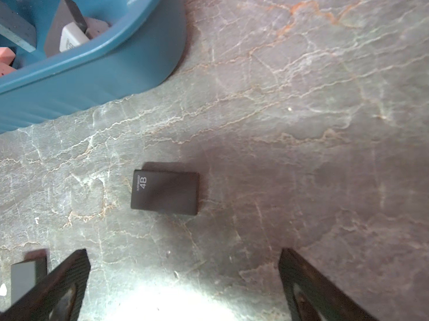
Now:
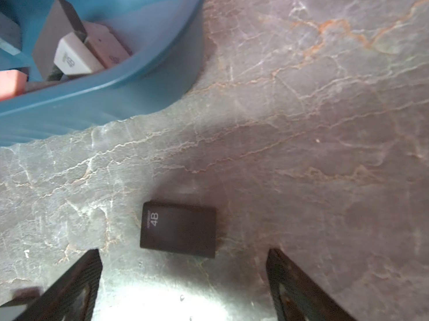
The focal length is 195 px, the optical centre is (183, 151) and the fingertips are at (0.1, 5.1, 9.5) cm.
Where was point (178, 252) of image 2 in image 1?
[164, 213]
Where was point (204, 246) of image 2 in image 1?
[187, 206]
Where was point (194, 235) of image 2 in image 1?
[178, 196]
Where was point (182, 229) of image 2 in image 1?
[168, 191]
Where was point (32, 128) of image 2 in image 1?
[40, 105]
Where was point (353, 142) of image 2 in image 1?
[321, 109]
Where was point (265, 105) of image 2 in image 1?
[242, 80]
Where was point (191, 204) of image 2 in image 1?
[177, 171]
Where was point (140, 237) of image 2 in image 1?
[131, 199]
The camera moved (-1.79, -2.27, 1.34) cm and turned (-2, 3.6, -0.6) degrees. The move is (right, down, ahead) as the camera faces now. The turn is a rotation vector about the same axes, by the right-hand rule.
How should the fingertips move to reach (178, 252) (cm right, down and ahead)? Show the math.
Match in image 1: (164, 213)
Lens distortion: small
Corrected for the turn = (164, 213) rotated by (2, -3.6, 0.6) degrees = (151, 206)
Shift in y = 206 - 252 = -46 px
Pixels from centre = 206 - 151 = 55 px
Depth = (focal length · move down - pixels from centre · move ahead) / shift = (195 · (-2.27) - 55 · 1.34) / (-46) = (-442.65 - 73.7) / (-46) = -516.35 / (-46) = 11.2 cm
Right of the camera ≈ -0.3 cm
Down from the camera ≈ 5.4 cm
Offset = (right, down, depth) - fingertips = (-0.3, 5.4, 11.2) - (0.1, 5.1, 9.5) = (-0.4, 0.3, 1.7) cm
Between the fingers? maybe
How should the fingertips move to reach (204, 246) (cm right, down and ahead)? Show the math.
Match in image 1: (187, 206)
Lens distortion: small
Corrected for the turn = (187, 206) rotated by (2, -3.6, 0.6) degrees = (174, 199)
Shift in y = 199 - 246 = -47 px
Pixels from centre = 199 - 151 = 48 px
Depth = (focal length · move down - pixels from centre · move ahead) / shift = (195 · (-2.27) - 48 · 1.34) / (-47) = (-442.65 - 64.32) / (-47) = -506.97 / (-47) = 10.8 cm
Right of the camera ≈ 1.2 cm
Down from the camera ≈ 4.9 cm
Offset = (right, down, depth) - fingertips = (1.2, 4.9, 10.8) - (0.1, 5.1, 9.5) = (1.1, -0.2, 1.3) cm
Between the fingers? maybe
